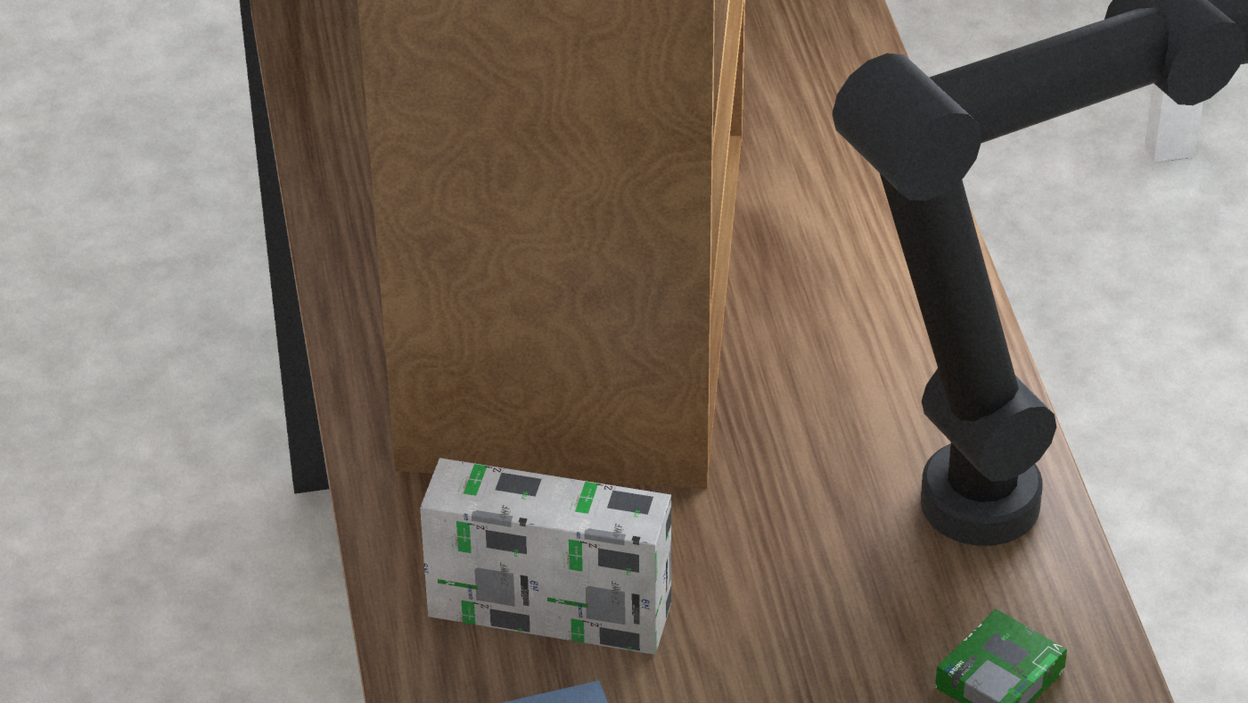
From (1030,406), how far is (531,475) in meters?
0.418

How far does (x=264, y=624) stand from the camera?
368.7 cm

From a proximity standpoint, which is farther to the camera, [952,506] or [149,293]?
[149,293]

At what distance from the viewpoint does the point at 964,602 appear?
2.685 metres

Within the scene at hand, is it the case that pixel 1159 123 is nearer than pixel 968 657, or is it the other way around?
pixel 968 657

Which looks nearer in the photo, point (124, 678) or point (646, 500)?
point (646, 500)

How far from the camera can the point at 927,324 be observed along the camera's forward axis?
2.577 meters

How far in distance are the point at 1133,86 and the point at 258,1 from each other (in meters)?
1.123

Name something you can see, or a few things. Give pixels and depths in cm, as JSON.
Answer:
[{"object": "box", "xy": [1001, 664], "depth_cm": 259.8}]

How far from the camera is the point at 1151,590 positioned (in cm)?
371.5

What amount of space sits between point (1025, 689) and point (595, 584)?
35.8 cm

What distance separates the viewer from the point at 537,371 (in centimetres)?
271.0

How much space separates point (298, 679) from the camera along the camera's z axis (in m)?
3.625

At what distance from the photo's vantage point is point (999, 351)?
260.3 centimetres

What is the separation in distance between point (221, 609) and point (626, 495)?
1217mm

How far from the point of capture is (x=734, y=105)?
3099 millimetres

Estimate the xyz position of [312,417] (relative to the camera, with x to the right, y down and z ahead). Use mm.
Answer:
(-367, 77, 3765)

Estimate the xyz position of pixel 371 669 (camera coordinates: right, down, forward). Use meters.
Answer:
(-0.209, 0.262, 2.636)
